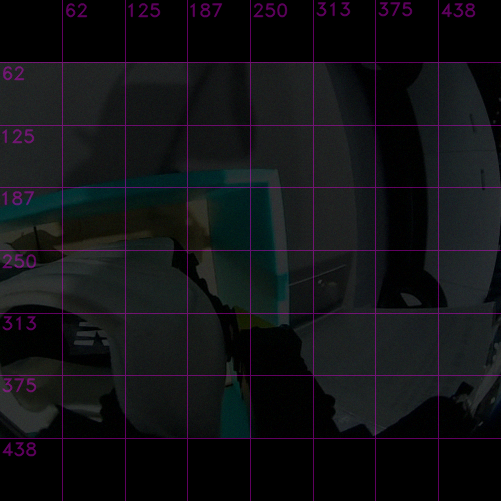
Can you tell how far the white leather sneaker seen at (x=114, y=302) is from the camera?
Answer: 6.5 cm or so.
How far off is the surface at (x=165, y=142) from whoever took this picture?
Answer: Roughly 19.8 cm from the viewpoint.
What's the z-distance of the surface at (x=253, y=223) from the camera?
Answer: The depth is 13.3 cm.
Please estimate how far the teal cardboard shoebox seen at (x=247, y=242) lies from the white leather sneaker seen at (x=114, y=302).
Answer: Estimated: 9.8 cm.
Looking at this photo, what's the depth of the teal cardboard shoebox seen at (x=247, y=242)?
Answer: That's 14.7 cm.
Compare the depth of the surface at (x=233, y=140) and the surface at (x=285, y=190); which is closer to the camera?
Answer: The surface at (x=233, y=140) is in front.
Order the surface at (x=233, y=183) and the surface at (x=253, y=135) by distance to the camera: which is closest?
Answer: That would be the surface at (x=233, y=183).
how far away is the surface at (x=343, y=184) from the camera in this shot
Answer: 32.9 cm, roughly.
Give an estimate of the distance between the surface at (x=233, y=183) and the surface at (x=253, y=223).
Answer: About 3.8 cm apart.
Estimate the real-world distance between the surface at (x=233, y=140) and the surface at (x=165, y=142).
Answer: About 8.4 cm, straight-line.
